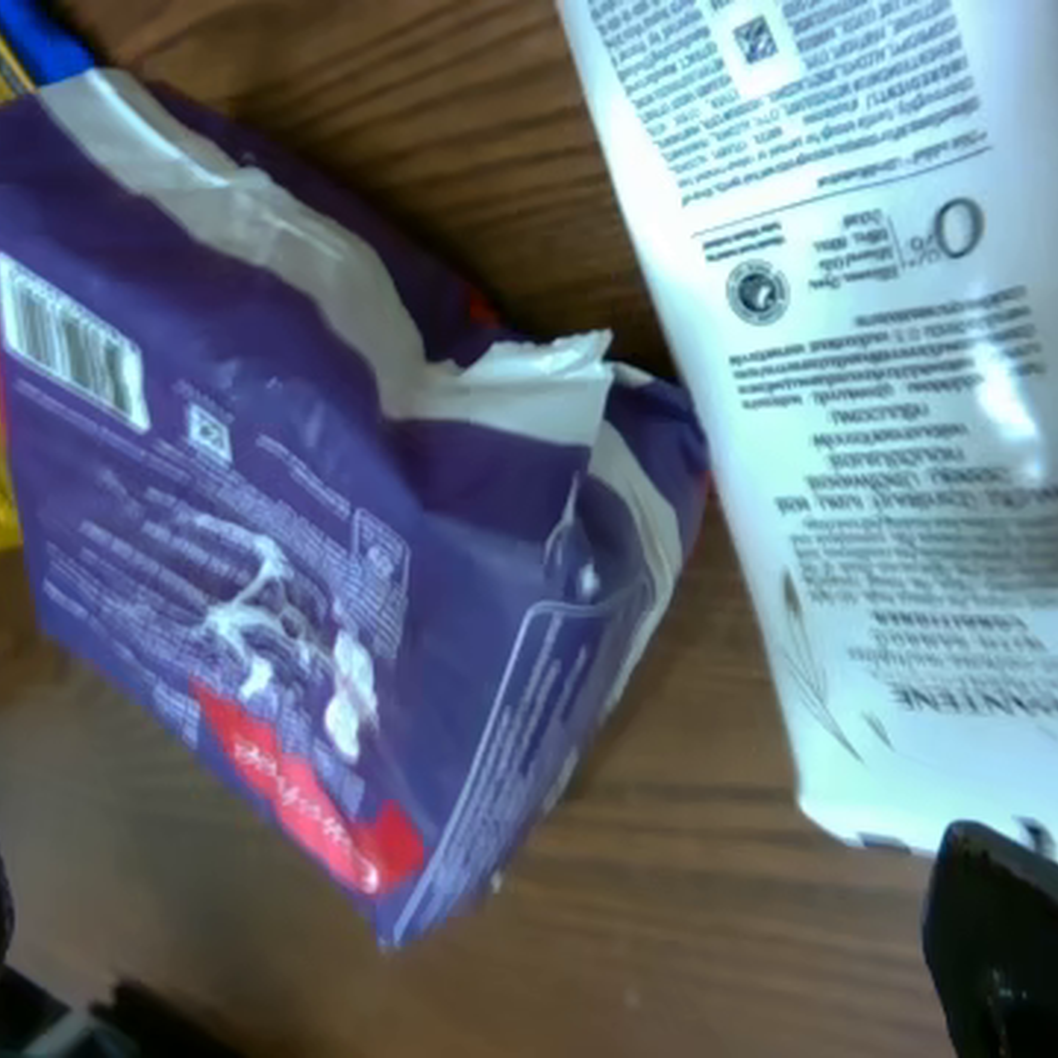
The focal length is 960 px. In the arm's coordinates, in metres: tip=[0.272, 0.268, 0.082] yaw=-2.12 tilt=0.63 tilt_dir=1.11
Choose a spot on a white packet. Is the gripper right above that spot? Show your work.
White packet: at (897, 236)
Going straight down, the gripper lands at: (731, 586)
Error right in the picture ≈ 0.015 m
Error up in the picture ≈ 0.055 m
Picture right, in the arm's axes = (cos(yaw), sin(yaw)) = (cos(-2.12), sin(-2.12)) = (-0.522, -0.853)
Picture up, in the arm's axes = (-sin(yaw), cos(yaw)) = (0.853, -0.522)
Move = error right × picture right + error up × picture up = 0.015 × (-0.522, -0.853) + 0.055 × (0.853, -0.522) = (0.039, -0.042) m
New position = tip + move = (0.272, 0.268) + (0.039, -0.042) = (0.311, 0.226) m
Length of the move = √(0.039² + (-0.042)²) = 0.057 m
Lined up (within 0.02 m)? 0.057 ≥ 0.02, so no
